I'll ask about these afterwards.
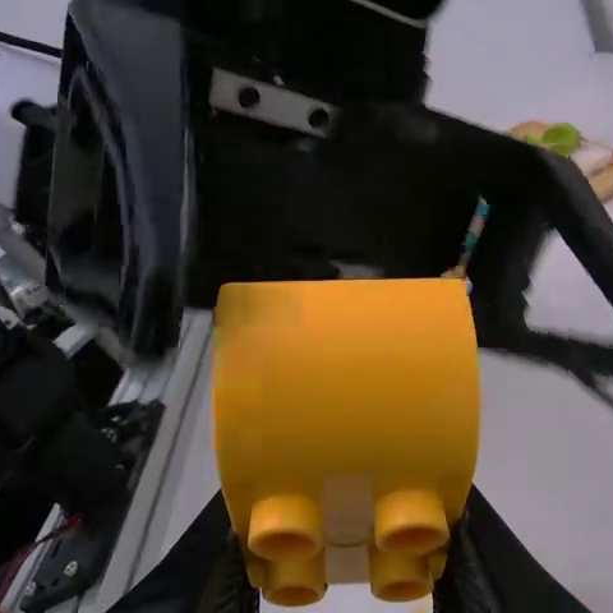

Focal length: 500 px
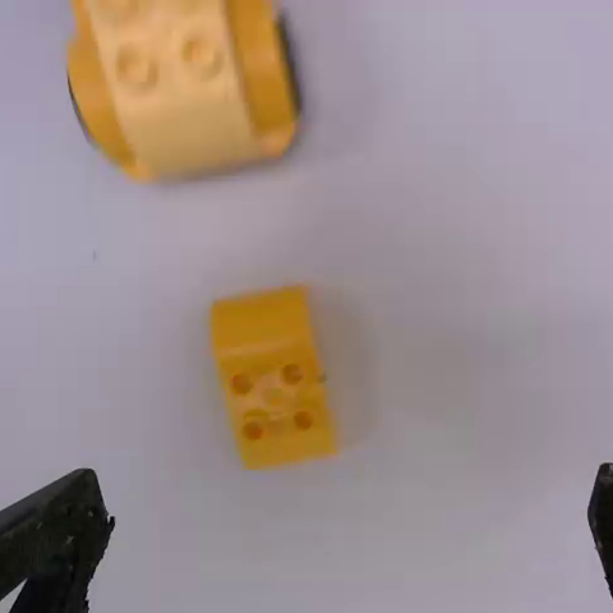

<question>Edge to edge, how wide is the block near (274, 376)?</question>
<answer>1.2 inches</answer>
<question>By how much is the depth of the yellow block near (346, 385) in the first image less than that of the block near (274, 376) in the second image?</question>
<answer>3.5 inches</answer>
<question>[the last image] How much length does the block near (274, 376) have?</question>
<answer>2.2 inches</answer>
